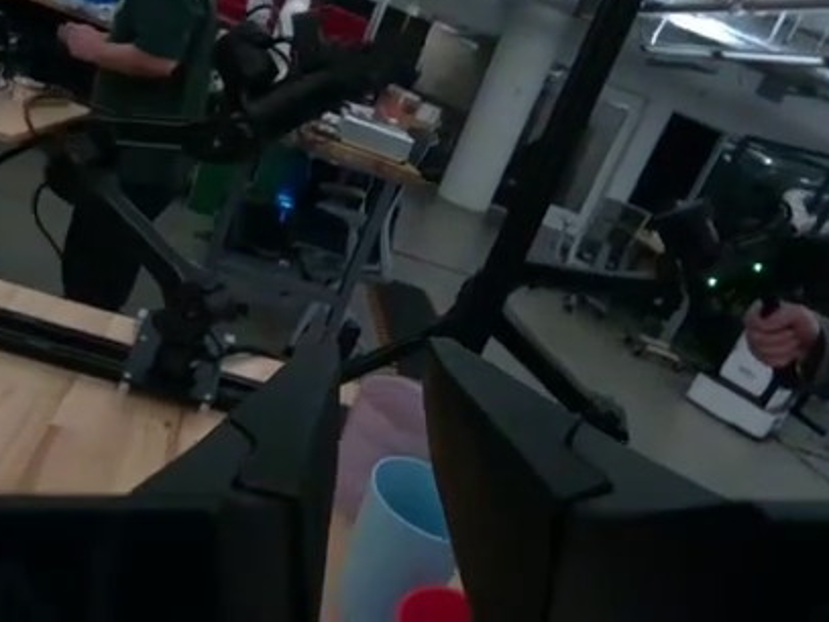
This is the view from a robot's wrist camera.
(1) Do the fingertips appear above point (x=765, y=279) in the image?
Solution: no
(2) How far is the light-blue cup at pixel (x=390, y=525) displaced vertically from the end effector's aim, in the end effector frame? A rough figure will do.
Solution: 230 millimeters down
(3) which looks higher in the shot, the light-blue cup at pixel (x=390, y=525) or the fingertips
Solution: the fingertips
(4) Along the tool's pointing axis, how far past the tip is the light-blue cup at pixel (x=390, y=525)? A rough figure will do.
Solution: around 223 millimeters
